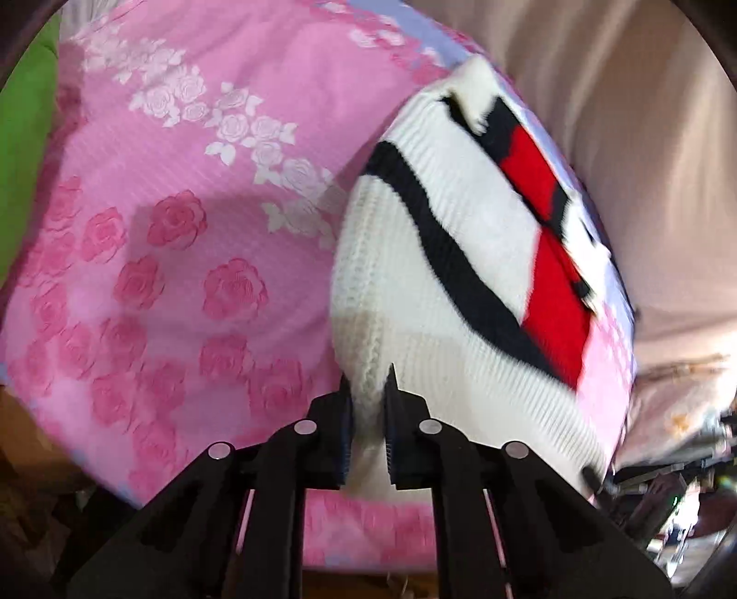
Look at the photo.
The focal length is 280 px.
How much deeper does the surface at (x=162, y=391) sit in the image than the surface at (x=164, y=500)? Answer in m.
0.079

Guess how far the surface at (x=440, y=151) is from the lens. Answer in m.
0.233

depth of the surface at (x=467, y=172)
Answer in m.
0.250

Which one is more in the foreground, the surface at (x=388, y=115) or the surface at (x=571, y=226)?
surface at (x=388, y=115)

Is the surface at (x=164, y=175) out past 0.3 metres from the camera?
No.

